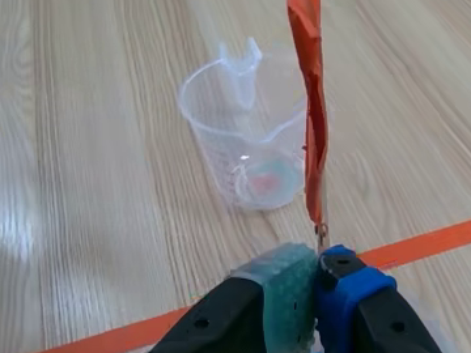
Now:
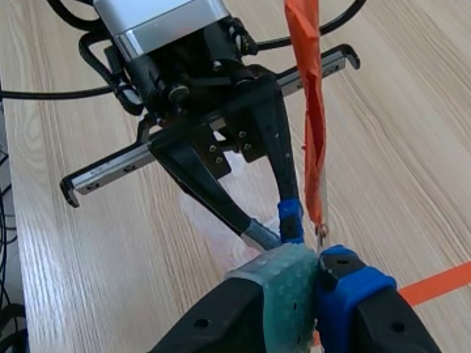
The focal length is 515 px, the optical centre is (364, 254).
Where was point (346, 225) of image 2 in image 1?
[366, 164]
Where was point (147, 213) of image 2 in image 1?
[140, 142]
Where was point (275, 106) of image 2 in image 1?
out of view
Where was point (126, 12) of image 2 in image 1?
out of view
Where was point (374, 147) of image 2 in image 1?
[401, 90]
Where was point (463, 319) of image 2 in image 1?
out of view
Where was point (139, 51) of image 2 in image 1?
out of view
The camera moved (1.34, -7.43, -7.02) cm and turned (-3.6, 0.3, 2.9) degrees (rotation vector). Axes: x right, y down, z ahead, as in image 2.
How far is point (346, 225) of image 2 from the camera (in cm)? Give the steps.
Match in image 1: (366, 164)
Lens distortion: small
With the camera's turn undone = (366, 164) rotated by (3.6, -0.3, -2.9) degrees = (358, 130)
Disparity in y = 130 - 225 = -95 px
Pixels from centre = 130 - 254 = -124 px
Depth = (focal length * move down - pixels from centre * move ahead) / disparity = (515 * (-7.43) - (-124) * (-7.02)) / (-95) = (-3826.45 - 870.48) / (-95) = -4696.93 / (-95) = 49.4 cm
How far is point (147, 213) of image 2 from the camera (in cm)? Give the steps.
Match in image 1: (140, 142)
Lens distortion: small
With the camera's turn undone = (140, 142) rotated by (3.6, -0.3, -2.9) degrees = (127, 119)
Disparity in y = 119 - 213 = -94 px
Pixels from centre = 119 - 254 = -135 px
Depth = (focal length * move down - pixels from centre * move ahead) / disparity = (515 * (-7.43) - (-135) * (-7.02)) / (-94) = (-3826.45 - 947.7) / (-94) = -4774.15 / (-94) = 50.8 cm
